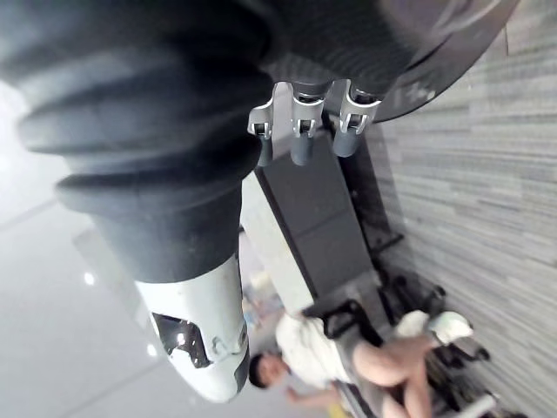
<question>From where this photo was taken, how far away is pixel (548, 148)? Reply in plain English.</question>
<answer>Its depth is about 62.7 cm.</answer>
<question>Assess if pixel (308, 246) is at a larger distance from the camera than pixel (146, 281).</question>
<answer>Yes</answer>
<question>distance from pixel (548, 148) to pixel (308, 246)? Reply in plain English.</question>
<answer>Just about 87.0 cm.</answer>
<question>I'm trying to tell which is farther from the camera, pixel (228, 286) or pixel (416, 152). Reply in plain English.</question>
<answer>Pixel (416, 152) is further away.</answer>
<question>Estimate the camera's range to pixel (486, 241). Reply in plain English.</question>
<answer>94.5 cm or so.</answer>
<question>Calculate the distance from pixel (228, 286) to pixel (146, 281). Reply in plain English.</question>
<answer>Around 2.1 cm, point to point.</answer>
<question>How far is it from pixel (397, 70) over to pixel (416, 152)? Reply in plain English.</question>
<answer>111.4 cm</answer>
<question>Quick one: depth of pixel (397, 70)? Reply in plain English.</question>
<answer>It's 7.1 cm away.</answer>
